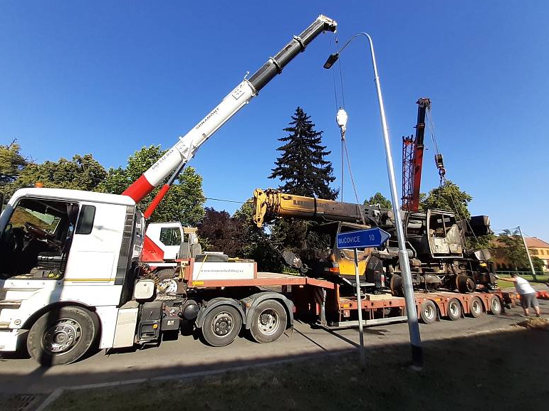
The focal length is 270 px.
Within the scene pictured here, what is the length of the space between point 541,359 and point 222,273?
7.54m

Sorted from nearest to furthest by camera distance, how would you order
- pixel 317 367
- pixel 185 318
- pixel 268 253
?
pixel 317 367 → pixel 185 318 → pixel 268 253

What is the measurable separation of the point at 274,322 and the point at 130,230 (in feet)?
14.1

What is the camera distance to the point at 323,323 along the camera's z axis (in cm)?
793

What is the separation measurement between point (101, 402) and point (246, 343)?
3516mm

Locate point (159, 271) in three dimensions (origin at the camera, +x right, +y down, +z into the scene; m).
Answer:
(-4.87, 2.82, 11.31)

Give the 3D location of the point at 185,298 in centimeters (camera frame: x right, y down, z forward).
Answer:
(-227, 238, 686)

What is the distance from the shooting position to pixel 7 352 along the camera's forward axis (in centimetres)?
585

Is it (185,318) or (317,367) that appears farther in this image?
(185,318)

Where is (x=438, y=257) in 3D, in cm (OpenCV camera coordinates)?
(667, 211, 1103)

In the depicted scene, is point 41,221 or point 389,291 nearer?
point 41,221

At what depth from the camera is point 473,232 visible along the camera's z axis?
12611 millimetres

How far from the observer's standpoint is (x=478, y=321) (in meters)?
10.1

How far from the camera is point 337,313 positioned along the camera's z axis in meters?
8.11

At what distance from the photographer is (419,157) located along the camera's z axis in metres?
20.4

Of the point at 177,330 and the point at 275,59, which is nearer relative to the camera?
the point at 177,330

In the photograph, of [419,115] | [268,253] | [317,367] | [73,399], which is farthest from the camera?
[268,253]

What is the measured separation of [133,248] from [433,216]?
1147 centimetres

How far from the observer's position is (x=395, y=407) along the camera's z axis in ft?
12.7

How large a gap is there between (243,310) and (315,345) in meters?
1.96

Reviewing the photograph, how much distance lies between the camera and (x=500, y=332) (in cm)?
837

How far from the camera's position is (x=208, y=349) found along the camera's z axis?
20.9 feet

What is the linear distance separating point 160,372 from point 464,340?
25.4ft
